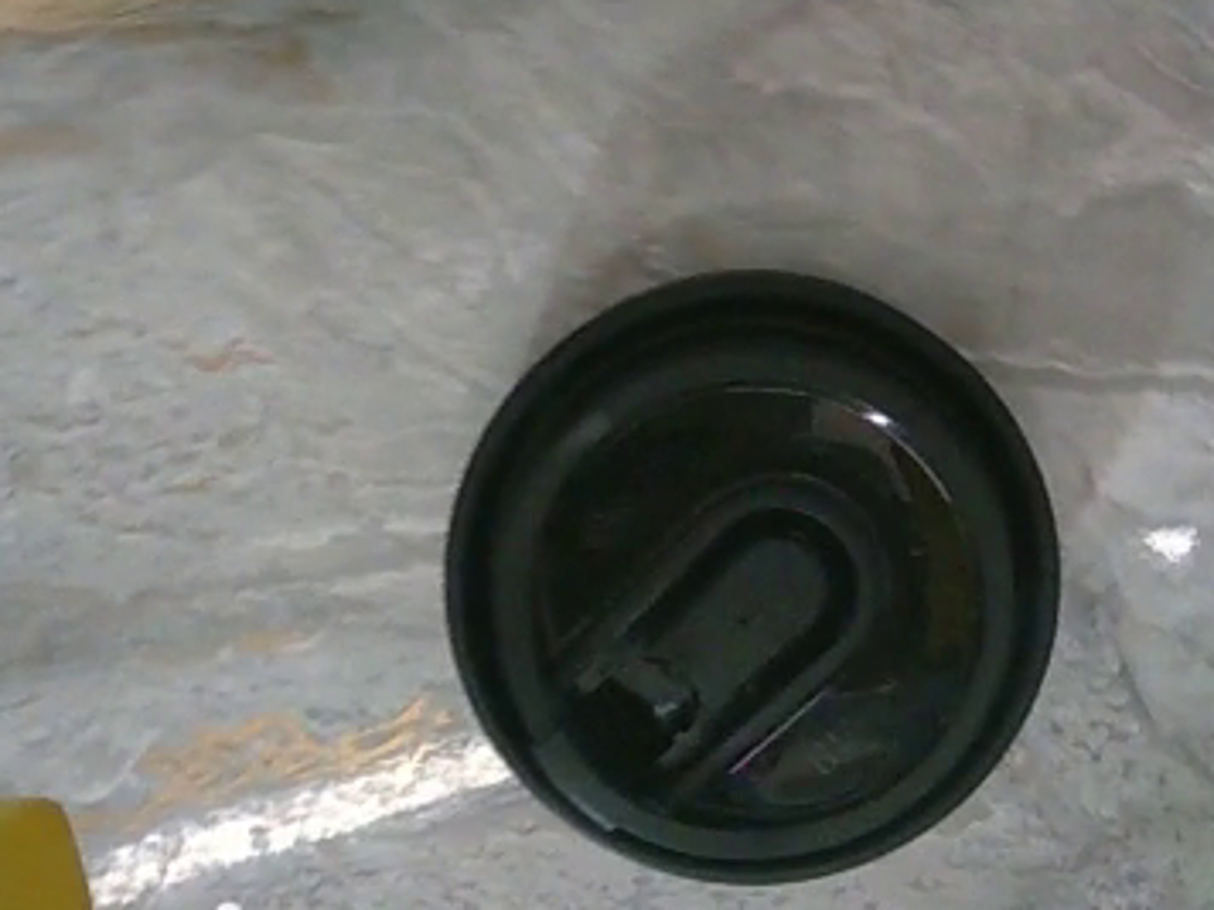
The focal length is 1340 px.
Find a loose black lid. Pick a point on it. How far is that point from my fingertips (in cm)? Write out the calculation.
Where the fingertips would meet: at (742, 856), depth ~ 9.3 cm
Loose black lid: at (748, 574), depth ~ 18.0 cm
Ahead = object depth - fingertip depth = 18.0 - 9.3 = 8.7 cm
Right of the fingertips ~ 0.2 cm
Down from the fingertips ~ -0.6 cm
Total distance = sqrt(ahead**2 + right**2 + down**2) = sqrt(8.7**2 + 0.2**2 + (-0.6)**2) = 8.7 cm
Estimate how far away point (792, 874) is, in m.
0.19
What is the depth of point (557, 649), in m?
0.18
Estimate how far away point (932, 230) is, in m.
0.21
